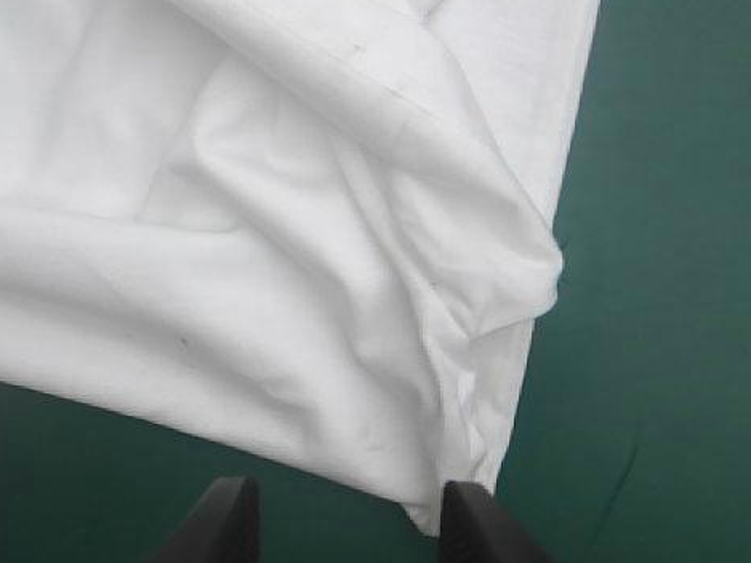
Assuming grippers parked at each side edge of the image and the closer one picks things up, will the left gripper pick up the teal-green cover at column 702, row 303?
No.
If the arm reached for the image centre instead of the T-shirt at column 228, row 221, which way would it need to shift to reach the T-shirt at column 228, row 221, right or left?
Left.
